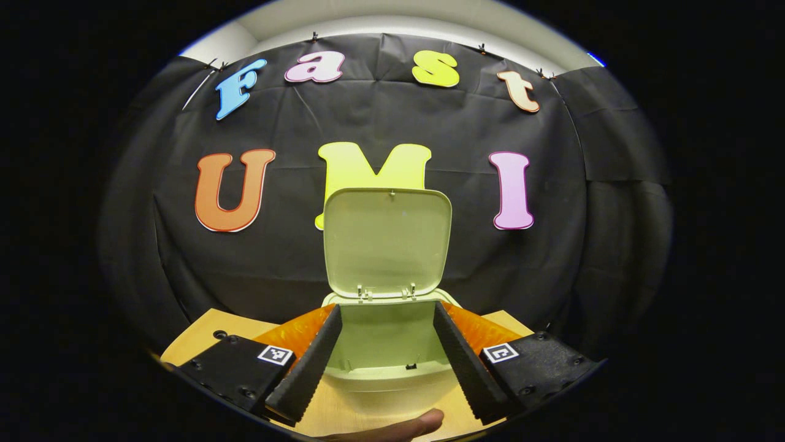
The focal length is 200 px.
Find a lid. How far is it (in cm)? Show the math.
Pixel: (385, 223)
Opposite edges: (323, 242), (447, 245)
Size in the image = √((447 - 323)² + (245 - 242)²) = 124 px
True size ≈ 19.5 cm
Distance = focal length · true size / size in the image = 200 · 19.5 / 124 = 31.5 cm
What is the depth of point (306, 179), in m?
0.55
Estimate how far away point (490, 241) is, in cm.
59.1
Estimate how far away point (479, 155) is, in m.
0.56
